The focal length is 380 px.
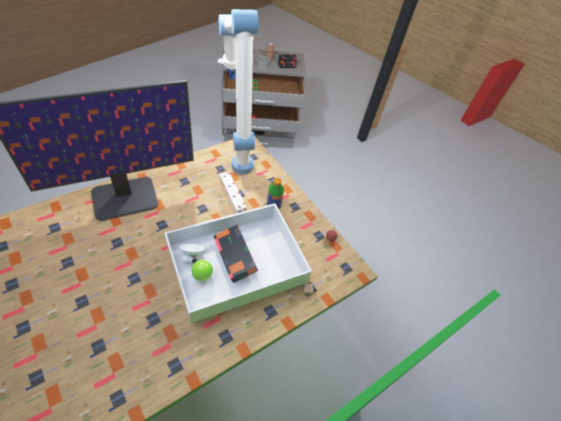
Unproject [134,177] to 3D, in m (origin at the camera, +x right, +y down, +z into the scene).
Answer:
(-0.575, -0.129, 1.479)

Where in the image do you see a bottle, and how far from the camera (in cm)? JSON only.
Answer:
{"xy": [275, 193], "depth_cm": 137.7}

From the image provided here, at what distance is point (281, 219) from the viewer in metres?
1.340

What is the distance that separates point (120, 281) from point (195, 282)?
0.775 ft

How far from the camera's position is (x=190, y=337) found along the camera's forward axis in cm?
110.9

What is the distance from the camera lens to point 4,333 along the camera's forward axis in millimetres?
1056

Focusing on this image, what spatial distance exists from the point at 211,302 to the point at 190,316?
99 mm

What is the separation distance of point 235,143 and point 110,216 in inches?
20.66

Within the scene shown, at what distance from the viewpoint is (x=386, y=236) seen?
2.639m

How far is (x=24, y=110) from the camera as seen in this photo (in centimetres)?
101.9

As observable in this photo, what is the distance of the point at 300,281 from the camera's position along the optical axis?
4.072 feet

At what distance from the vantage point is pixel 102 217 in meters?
1.331

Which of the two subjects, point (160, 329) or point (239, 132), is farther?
point (239, 132)

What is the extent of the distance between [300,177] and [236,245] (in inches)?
67.63

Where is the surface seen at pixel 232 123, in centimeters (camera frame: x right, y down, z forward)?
(-35.1, -64.1, 276.2)

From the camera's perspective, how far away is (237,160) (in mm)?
1533

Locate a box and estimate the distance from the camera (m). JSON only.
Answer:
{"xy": [232, 193], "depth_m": 1.428}

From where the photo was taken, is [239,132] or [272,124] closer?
[239,132]

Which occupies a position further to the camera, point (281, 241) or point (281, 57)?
point (281, 57)

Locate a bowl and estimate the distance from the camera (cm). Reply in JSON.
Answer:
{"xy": [191, 249], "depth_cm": 128.7}
